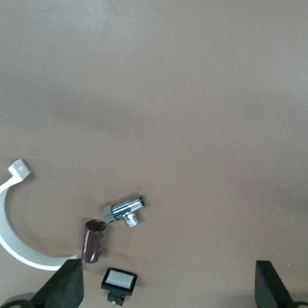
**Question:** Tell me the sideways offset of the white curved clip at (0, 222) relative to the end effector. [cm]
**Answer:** Left: 27.9cm

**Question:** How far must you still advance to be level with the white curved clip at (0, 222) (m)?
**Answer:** ~0.280m

